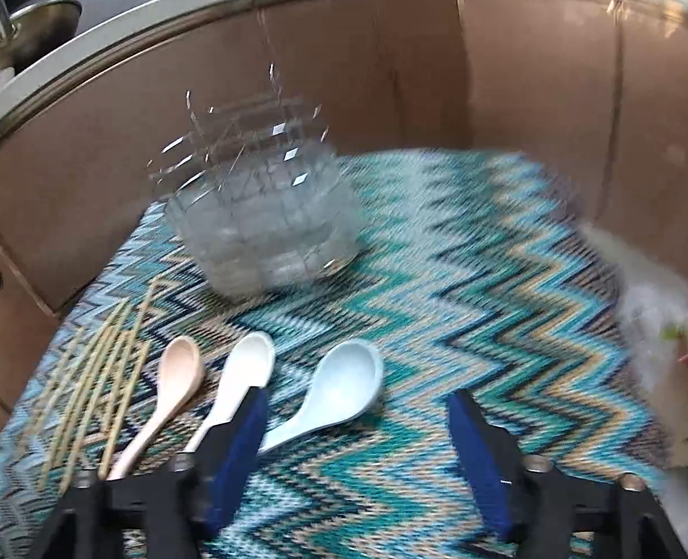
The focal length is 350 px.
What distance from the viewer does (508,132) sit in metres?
0.875

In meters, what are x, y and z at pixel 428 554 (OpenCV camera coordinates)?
(0.040, 0.132, 0.127)

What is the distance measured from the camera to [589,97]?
0.607 metres

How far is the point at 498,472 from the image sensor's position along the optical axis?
2.63 inches

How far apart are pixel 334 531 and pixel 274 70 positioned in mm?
669

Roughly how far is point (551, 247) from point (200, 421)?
1.000 ft

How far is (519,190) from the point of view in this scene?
0.328m

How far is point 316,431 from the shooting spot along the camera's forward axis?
0.192 meters

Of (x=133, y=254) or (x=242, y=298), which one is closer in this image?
(x=242, y=298)

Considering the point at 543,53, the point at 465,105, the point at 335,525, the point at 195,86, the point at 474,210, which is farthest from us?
the point at 465,105

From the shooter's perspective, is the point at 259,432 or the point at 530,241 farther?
the point at 530,241

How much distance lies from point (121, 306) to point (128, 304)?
1.1 centimetres

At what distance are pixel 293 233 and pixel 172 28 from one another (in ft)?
1.540

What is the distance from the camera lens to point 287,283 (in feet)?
0.928

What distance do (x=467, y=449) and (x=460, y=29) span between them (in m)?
1.052

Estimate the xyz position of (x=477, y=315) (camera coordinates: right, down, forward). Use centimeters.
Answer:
(9.2, 2.4, 22.8)

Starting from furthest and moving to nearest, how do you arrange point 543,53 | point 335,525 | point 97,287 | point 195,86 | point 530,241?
1. point 543,53
2. point 195,86
3. point 97,287
4. point 530,241
5. point 335,525

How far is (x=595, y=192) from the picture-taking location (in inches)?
29.24

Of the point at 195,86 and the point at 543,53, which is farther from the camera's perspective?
the point at 543,53

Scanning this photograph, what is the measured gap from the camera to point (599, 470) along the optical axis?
0.130m

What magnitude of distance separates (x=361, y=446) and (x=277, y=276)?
149mm

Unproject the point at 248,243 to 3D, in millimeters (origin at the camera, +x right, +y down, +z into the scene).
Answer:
(-72, -28, 256)

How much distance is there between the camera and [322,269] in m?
0.278
